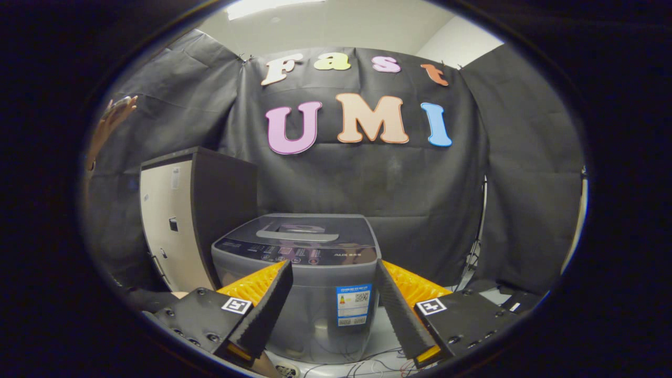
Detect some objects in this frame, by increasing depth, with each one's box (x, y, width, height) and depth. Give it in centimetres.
- gray washing machine: [212, 214, 169, 149], 27.9 cm
- yellow letter: [336, 93, 73, 50], 69.6 cm
- blue letter: [421, 103, 31, 44], 72.1 cm
- purple letter: [266, 101, 56, 53], 74.3 cm

